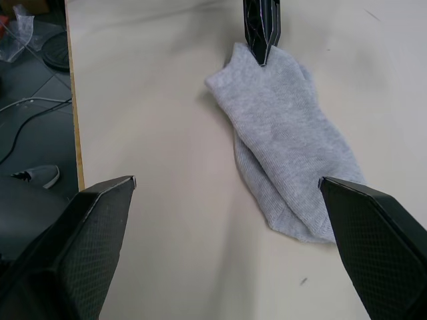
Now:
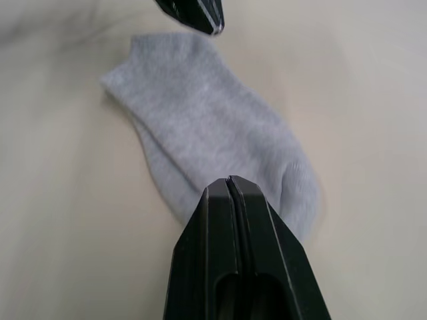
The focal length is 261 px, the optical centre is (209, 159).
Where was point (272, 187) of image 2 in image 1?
hidden
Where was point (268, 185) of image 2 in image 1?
hidden
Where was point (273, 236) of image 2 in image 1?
on the gripper
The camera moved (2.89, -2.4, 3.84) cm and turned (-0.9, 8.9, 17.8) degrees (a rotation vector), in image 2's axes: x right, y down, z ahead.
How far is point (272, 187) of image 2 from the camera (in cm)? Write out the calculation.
Match in image 1: hidden, so can't triangulate
Depth ≈ 13.2 cm
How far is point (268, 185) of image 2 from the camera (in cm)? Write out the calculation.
Match in image 1: hidden, so can't triangulate
Depth ≈ 13.4 cm
